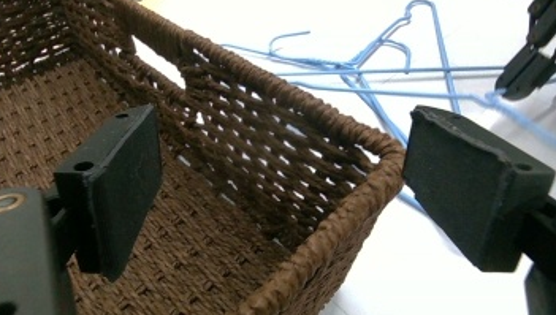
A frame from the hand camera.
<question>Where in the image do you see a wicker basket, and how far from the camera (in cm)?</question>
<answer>(306, 258), 9.8 centimetres</answer>
